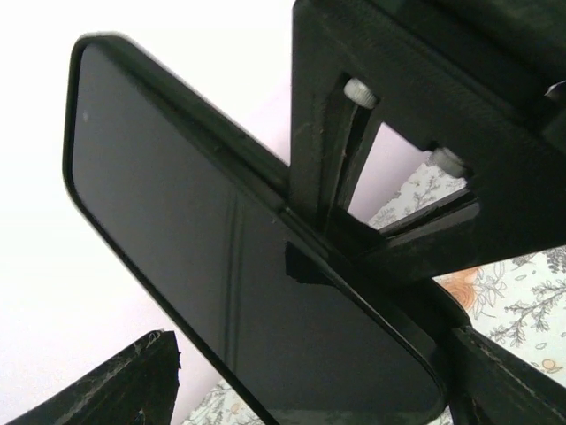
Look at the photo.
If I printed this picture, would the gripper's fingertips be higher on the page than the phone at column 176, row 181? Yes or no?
no
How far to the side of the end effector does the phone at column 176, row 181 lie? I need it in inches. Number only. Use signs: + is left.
1.6
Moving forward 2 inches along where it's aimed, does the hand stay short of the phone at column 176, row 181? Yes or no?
no
